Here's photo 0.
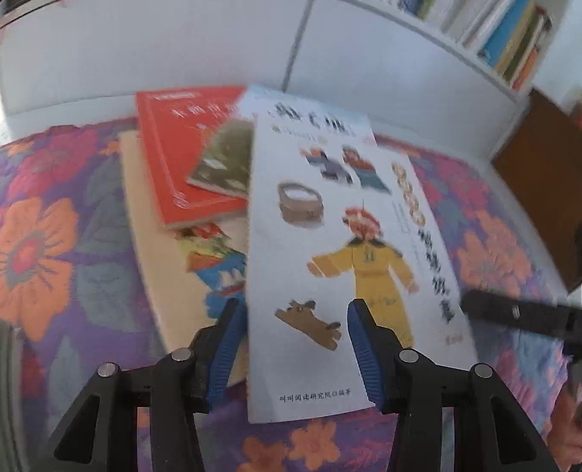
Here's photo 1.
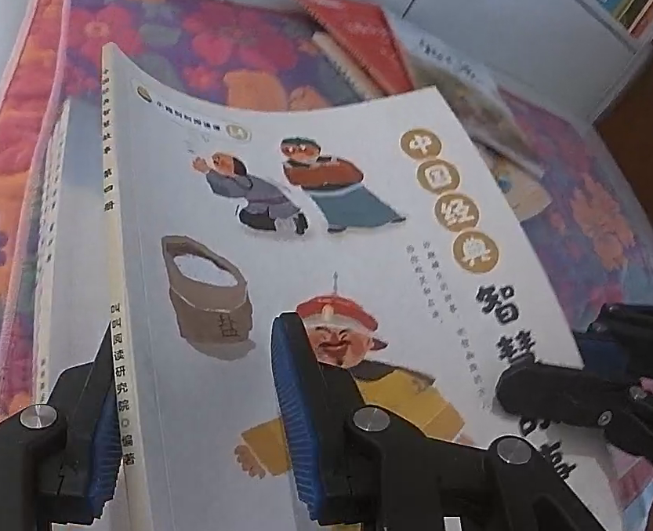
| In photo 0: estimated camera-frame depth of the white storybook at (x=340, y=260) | 0.16 metres |
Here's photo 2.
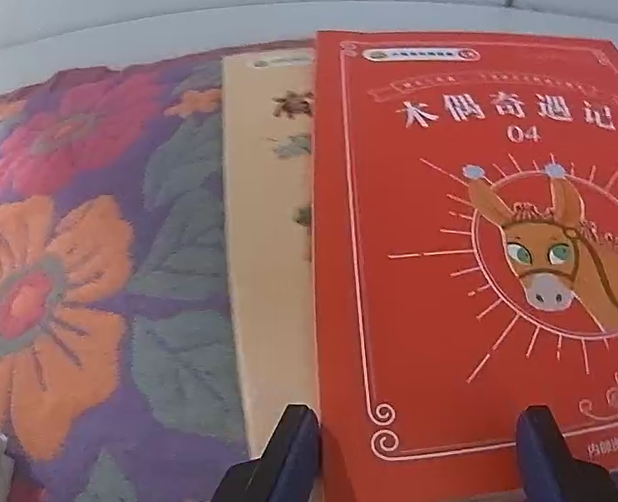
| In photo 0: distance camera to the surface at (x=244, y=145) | 0.20 metres |
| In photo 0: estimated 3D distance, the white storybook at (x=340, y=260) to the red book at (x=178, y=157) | 0.14 metres |
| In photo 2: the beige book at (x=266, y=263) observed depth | 0.16 metres |
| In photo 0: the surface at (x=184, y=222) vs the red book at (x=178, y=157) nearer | The surface at (x=184, y=222) |
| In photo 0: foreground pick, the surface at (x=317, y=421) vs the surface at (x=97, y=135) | The surface at (x=317, y=421) |
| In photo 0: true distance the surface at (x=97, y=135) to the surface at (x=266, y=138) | 0.18 metres |
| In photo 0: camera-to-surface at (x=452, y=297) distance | 0.17 metres |
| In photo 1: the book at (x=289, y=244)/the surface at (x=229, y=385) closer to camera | The surface at (x=229, y=385) |
